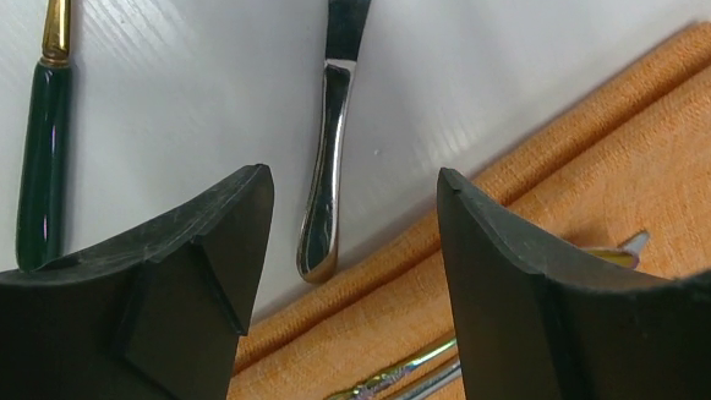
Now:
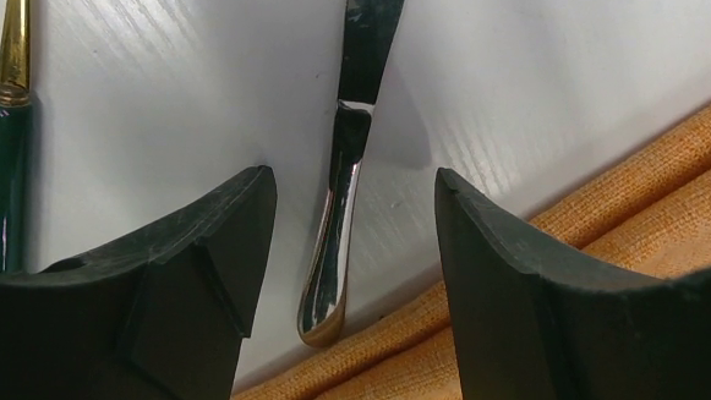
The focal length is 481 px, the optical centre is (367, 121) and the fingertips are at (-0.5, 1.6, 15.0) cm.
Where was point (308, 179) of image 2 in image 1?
[303, 125]
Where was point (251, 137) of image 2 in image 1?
[253, 96]
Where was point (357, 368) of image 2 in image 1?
[350, 298]
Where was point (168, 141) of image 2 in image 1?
[182, 99]
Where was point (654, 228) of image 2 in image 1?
[594, 160]
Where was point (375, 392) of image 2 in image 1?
[365, 313]
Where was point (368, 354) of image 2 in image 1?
[359, 284]
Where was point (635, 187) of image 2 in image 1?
[581, 130]
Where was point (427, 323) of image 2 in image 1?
[409, 255]
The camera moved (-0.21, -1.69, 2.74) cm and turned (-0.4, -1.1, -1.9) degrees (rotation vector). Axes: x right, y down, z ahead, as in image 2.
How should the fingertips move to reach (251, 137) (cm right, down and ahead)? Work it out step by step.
Same point in image 1: (253, 96)
Lens distortion: small
Corrected for the turn = (253, 96) rotated by (0.4, 1.1, 1.9) degrees = (264, 89)
Parallax in y = 89 - 137 = -48 px
Pixels from centre = 89 - 121 = -32 px
Depth = (focal length * move down - pixels from centre * move ahead) / parallax = (481 * (-1.69) - (-32) * 2.74) / (-48) = (-812.89 - (-87.68)) / (-48) = -725.21 / (-48) = 15.1 cm
Right of the camera = (x - centre x) * depth / focal length = (251 - 367) * 15.1 / 481 = -3.6 cm
Down from the camera = (y - centre y) * depth / focal length = (137 - 121) * 15.1 / 481 = 0.5 cm
Offset = (right, down, depth) - fingertips = (-3.6, 0.5, 15.1) - (-0.5, 1.6, 15.0) = (-3.1, -1.1, 0.1) cm
Is that point where the fingertips would close? maybe
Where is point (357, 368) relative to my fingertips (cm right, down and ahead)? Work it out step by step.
Same point in image 1: (350, 298)
Lens distortion: small
Corrected for the turn = (350, 298) rotated by (0.4, 1.1, 1.9) degrees = (353, 294)
Parallax in y = 294 - 368 = -74 px
Pixels from centre = 294 - 121 = 173 px
Depth = (focal length * move down - pixels from centre * move ahead) / parallax = (481 * (-1.69) - 173 * 2.74) / (-74) = (-812.89 - 474.02) / (-74) = -1286.91 / (-74) = 17.4 cm
Right of the camera: about -0.4 cm
Down from the camera: about 9.1 cm
Offset = (right, down, depth) - fingertips = (-0.4, 9.1, 17.4) - (-0.5, 1.6, 15.0) = (0.1, 7.5, 2.4) cm
Is that point where the fingertips would close? no
